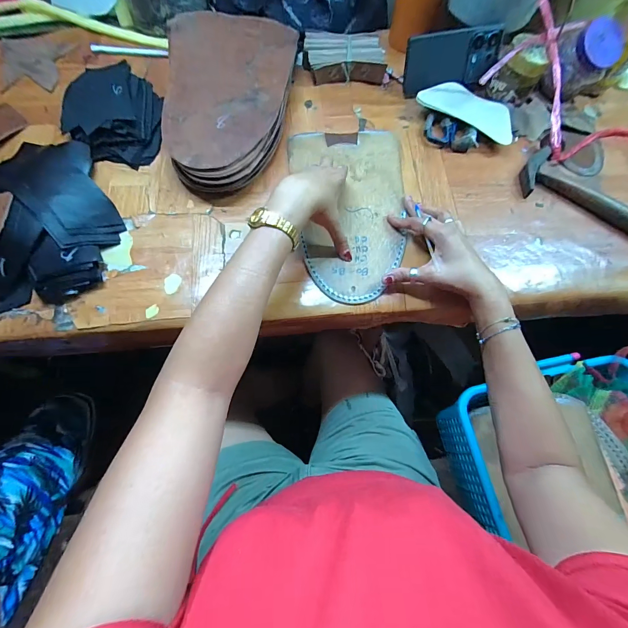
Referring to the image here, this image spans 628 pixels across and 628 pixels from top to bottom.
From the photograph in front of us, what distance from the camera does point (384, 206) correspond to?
0.470 metres

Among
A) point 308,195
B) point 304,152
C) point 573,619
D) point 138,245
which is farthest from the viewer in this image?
point 304,152

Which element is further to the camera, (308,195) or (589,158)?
(589,158)

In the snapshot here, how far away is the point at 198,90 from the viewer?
18.75 inches

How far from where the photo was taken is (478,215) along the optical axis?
18.60 inches

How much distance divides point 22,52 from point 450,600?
924mm

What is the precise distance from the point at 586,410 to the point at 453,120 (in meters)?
0.502

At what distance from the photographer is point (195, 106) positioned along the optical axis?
0.467 meters

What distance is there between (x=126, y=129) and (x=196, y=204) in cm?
15.5

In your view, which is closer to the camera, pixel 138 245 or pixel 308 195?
pixel 308 195

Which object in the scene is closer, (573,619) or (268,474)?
(573,619)

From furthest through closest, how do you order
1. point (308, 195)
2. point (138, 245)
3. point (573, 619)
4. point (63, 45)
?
point (63, 45) > point (138, 245) > point (308, 195) > point (573, 619)

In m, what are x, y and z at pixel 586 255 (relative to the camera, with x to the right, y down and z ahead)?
(0.387, -0.083, 0.457)

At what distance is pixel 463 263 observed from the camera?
39.2cm

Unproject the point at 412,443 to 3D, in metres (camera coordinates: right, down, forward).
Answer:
(0.161, 0.210, 0.524)

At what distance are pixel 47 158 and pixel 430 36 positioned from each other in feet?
1.989

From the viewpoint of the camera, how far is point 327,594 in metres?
0.205

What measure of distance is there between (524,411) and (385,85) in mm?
565

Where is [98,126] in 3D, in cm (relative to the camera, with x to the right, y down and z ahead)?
(-31.0, -27.0, 46.4)

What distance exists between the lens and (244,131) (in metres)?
0.460

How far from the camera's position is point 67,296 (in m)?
0.407

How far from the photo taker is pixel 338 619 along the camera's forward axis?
19.2cm

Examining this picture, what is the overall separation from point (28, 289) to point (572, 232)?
739mm
